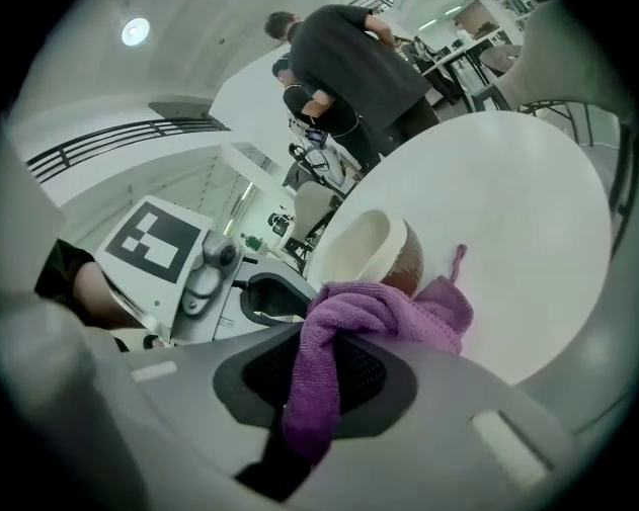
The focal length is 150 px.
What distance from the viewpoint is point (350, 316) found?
0.278 ft

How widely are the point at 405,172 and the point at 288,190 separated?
8.291 feet

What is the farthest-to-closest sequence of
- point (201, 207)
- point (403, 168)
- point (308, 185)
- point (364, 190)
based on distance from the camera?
point (201, 207) > point (308, 185) > point (364, 190) > point (403, 168)

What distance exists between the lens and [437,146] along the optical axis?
0.711 ft

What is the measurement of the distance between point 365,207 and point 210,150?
2798 mm

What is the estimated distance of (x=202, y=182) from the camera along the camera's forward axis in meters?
2.58

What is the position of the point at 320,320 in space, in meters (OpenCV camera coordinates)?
(0.001, 0.038, 0.086)

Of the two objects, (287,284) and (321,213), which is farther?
(321,213)

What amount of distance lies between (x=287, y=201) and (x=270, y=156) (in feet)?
4.26

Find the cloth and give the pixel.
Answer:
(386, 306)

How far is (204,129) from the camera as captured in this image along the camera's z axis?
2116 millimetres

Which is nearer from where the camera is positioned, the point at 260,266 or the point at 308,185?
the point at 260,266

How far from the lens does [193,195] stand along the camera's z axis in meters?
2.60

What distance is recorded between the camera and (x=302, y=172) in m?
1.82

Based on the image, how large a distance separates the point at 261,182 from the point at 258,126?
1.39 metres

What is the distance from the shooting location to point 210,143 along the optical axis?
5.815 ft

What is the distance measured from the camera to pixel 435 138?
0.23 m

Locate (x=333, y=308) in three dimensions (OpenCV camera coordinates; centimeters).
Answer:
(0.8, 3.1, 8.8)
